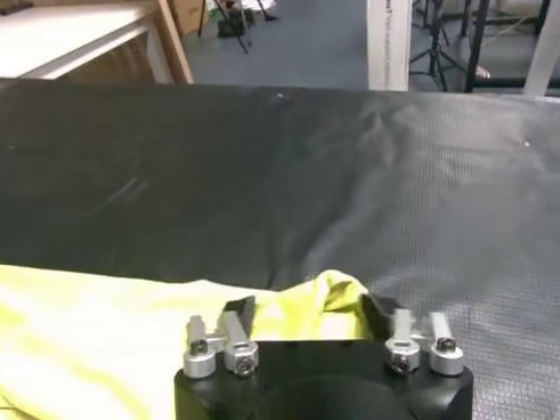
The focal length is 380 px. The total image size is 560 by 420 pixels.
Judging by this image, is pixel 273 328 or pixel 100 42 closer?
pixel 273 328

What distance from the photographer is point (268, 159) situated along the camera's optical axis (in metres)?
0.384

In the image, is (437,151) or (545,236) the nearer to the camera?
(545,236)

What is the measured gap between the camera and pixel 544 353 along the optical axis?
19.9 cm

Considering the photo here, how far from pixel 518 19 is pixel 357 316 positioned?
3.318 m

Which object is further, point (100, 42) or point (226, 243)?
point (100, 42)

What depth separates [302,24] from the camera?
3623 mm

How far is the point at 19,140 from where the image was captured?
1.651ft

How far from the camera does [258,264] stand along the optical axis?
0.918ft

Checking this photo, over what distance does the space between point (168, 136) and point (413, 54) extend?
2707 millimetres

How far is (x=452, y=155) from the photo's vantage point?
1.125 feet

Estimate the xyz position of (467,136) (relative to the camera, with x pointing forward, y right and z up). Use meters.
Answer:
(0.361, 0.183, 0.072)

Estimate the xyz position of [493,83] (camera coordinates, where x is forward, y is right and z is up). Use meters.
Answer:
(1.941, 1.126, 0.664)

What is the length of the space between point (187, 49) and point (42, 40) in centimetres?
270.2

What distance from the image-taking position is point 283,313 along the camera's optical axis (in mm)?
246

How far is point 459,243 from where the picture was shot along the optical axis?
10.43 inches

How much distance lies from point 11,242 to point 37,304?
0.377 feet
